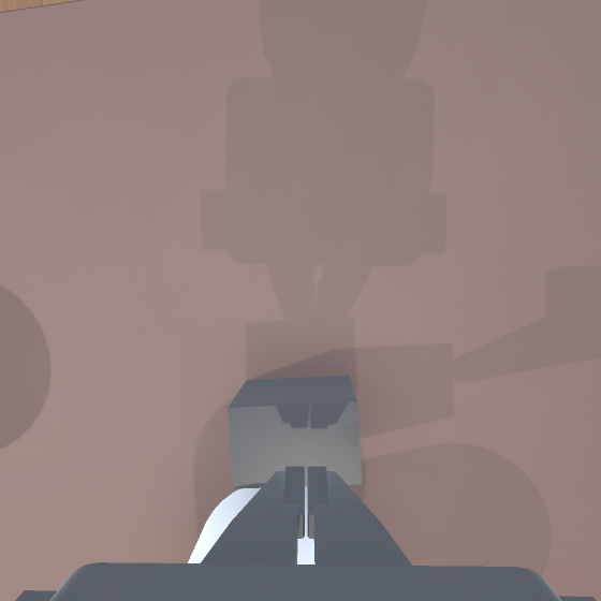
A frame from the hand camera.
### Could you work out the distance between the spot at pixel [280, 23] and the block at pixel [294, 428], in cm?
18.7

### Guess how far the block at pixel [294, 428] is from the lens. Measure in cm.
16.8

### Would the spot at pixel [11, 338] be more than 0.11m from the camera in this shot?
yes

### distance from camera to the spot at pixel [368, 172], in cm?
20.4

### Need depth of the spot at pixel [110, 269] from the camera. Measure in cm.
21.2

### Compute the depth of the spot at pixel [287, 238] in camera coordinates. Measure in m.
0.208

